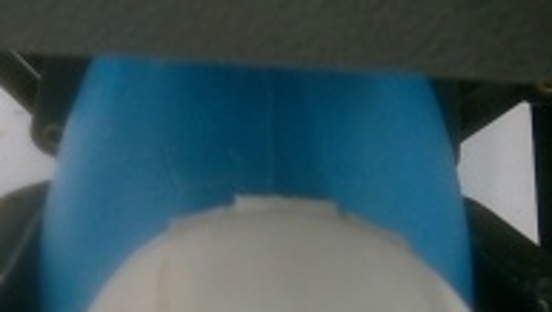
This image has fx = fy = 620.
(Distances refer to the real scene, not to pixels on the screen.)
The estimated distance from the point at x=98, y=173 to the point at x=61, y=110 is 16 millimeters.
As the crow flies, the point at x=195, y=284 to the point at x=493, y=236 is 51 millimeters.
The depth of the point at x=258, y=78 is 73 millimeters.
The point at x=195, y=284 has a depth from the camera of 61 millimeters.
